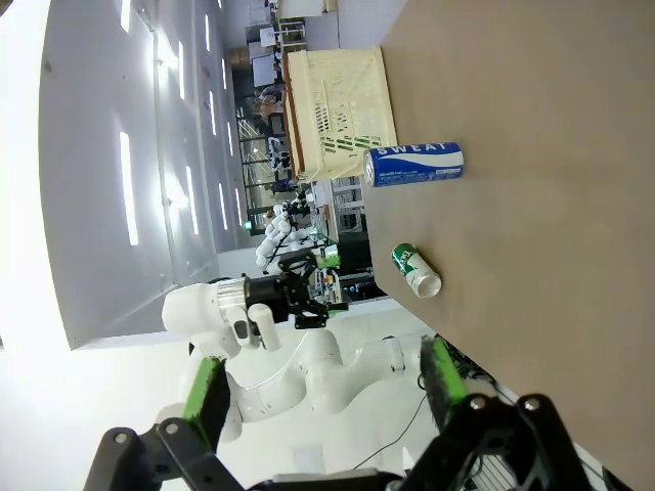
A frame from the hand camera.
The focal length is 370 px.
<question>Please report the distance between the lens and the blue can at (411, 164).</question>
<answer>18.0 in.</answer>
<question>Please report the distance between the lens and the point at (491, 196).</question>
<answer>16.5 in.</answer>
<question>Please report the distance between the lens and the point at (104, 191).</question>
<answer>100.4 in.</answer>
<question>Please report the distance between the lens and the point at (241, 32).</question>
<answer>209.3 in.</answer>
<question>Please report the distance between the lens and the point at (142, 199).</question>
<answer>131.3 in.</answer>
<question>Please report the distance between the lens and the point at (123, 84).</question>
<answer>113.8 in.</answer>
